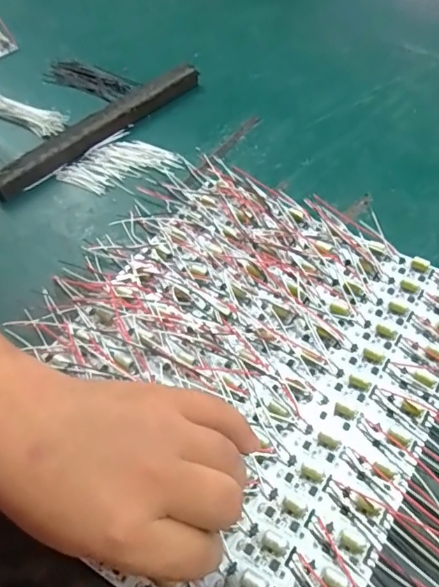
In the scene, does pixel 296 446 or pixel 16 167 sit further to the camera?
pixel 16 167

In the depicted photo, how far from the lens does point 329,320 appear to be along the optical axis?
34.7 cm

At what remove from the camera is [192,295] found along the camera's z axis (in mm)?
363

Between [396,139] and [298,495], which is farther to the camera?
[396,139]

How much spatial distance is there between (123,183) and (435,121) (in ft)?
1.007

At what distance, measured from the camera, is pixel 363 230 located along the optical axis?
390mm

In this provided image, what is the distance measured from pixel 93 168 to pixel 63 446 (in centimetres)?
31.2

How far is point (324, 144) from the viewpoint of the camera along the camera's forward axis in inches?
18.58

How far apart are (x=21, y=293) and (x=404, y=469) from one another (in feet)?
0.941

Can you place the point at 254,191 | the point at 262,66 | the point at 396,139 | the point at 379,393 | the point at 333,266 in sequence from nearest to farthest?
the point at 379,393 → the point at 333,266 → the point at 254,191 → the point at 396,139 → the point at 262,66

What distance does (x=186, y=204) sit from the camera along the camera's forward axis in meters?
0.422

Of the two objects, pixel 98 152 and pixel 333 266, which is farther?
pixel 98 152

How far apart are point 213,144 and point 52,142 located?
148 millimetres

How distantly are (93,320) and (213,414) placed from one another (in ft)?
0.485

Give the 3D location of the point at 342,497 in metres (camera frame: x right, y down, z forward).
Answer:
(0.070, 0.116, 0.275)

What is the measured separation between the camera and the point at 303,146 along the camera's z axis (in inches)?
18.57

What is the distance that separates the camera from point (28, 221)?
1.409 feet

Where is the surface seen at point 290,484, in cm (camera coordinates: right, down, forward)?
(4.1, 11.1, 28.2)

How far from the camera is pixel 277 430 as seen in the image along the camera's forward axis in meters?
0.301

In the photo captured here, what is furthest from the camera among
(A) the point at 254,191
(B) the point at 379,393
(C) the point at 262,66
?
(C) the point at 262,66

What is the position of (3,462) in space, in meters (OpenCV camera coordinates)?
(-0.092, 0.072, 0.212)

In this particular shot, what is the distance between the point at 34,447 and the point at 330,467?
0.544 ft

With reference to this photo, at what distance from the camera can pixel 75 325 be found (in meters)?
0.352
